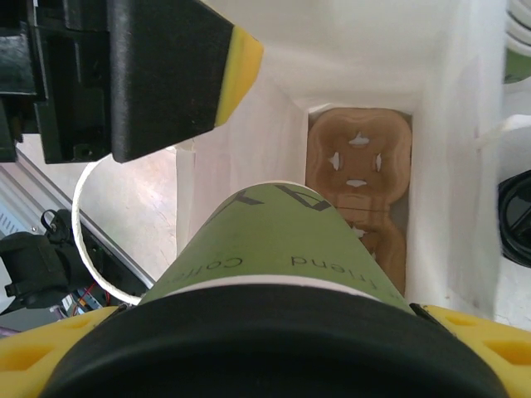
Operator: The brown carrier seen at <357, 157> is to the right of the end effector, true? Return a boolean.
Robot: true
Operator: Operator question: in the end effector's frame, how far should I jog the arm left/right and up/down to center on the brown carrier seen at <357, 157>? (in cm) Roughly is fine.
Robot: right by 10 centimeters and down by 4 centimeters
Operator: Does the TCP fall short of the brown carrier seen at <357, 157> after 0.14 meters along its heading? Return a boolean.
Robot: true
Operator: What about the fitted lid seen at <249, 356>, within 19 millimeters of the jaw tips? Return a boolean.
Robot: false
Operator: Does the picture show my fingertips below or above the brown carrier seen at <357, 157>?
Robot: below
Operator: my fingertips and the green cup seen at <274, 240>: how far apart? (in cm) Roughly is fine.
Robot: 3 centimeters
